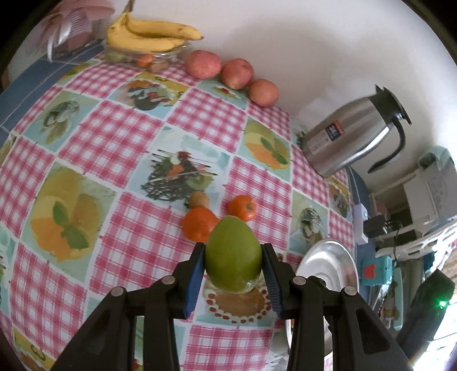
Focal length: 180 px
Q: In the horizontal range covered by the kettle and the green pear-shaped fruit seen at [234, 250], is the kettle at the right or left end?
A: right
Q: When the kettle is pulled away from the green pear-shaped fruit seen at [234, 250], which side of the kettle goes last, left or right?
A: left
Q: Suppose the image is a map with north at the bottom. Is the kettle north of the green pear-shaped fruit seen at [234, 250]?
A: no
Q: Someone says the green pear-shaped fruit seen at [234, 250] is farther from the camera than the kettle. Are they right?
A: no
